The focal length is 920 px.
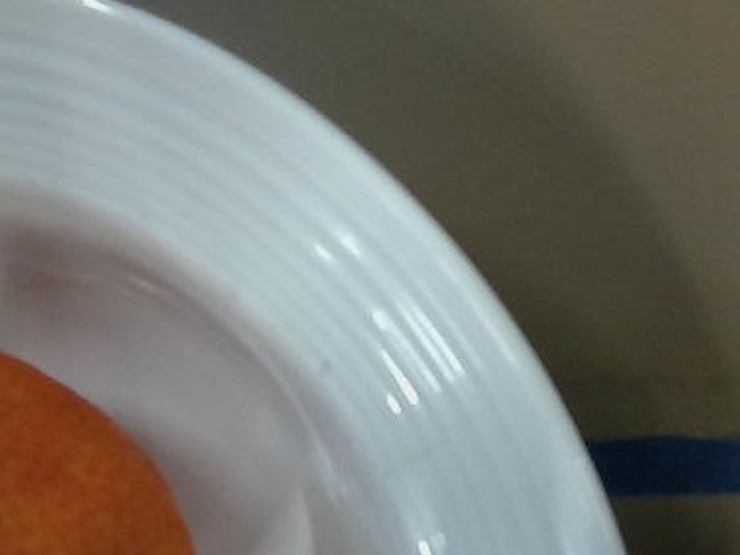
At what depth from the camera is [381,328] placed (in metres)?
0.122

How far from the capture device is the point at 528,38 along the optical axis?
141mm

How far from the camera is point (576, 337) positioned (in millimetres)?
144

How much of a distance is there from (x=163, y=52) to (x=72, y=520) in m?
0.062

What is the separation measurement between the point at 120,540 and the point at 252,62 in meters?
0.081

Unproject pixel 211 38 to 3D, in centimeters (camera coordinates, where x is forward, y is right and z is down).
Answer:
(15.9, -2.7, -4.0)

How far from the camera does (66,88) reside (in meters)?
0.133

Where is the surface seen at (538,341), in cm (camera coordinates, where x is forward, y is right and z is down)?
(14.6, 2.7, 1.0)

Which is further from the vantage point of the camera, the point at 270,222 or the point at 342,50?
the point at 342,50

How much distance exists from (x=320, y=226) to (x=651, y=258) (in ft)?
0.170

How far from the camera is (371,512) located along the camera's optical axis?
13.5 centimetres

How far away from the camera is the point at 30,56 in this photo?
0.438 ft

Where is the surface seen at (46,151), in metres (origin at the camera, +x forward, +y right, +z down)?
(0.138, -0.047, -0.018)

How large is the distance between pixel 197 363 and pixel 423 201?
1.79 inches

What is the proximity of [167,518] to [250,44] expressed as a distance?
0.078 meters

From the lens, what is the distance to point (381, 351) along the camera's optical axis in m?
0.123

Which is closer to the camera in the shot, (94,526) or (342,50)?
(94,526)

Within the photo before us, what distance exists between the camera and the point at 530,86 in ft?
0.464

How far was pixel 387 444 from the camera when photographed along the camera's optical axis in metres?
0.127

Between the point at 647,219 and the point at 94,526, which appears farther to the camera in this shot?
the point at 647,219

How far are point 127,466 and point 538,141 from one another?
7.7cm
